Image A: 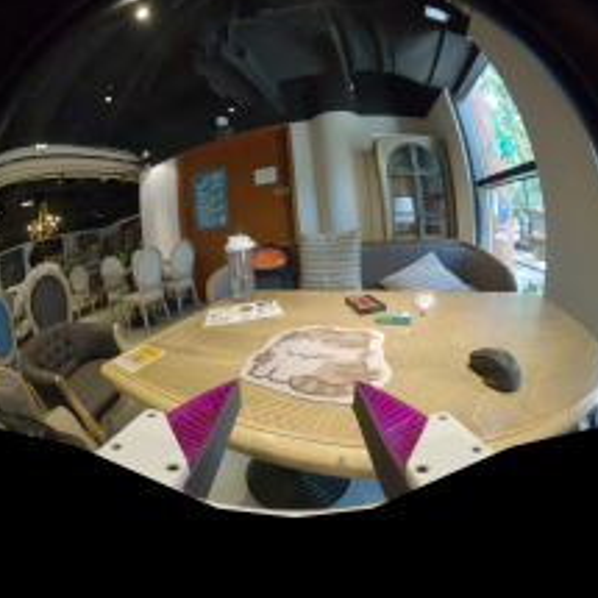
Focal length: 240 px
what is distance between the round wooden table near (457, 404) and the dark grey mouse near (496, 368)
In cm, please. Somewhere around 8.5 cm.
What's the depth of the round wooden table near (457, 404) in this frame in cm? Around 24.3 cm.
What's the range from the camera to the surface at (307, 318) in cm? 61.8 cm from the camera.
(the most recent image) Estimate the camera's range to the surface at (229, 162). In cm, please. Its depth is about 297.7 cm.
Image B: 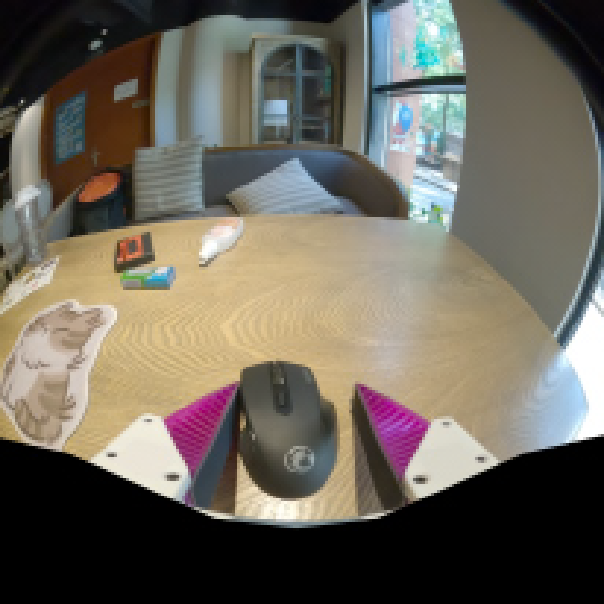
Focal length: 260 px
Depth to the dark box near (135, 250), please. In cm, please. Close to 38.8 cm.
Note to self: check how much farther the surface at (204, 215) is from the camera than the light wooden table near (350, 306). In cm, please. 85.9 cm more distance.
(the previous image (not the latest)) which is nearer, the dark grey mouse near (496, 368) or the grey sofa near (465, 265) The dark grey mouse, it seems.
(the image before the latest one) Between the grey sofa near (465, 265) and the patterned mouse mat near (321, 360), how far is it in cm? Straight line: 154.4 cm.
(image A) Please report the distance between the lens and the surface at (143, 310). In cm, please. About 267.9 cm.
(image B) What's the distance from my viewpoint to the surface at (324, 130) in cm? Depth: 209.4 cm.
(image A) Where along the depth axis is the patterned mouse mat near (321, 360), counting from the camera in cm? Around 41.0 cm.
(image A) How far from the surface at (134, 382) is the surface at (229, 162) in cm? I'd say 342.6 cm.
